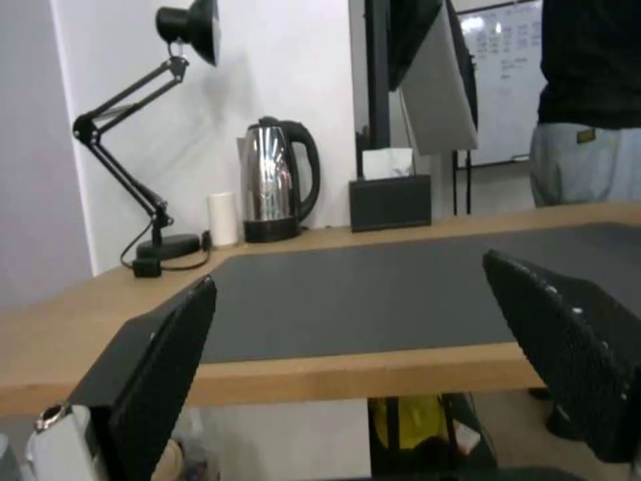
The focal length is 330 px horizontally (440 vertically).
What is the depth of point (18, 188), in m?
0.847
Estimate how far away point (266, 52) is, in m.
0.892
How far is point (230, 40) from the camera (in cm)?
89.7
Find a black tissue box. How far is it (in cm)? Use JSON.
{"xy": [394, 202], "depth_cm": 80.5}
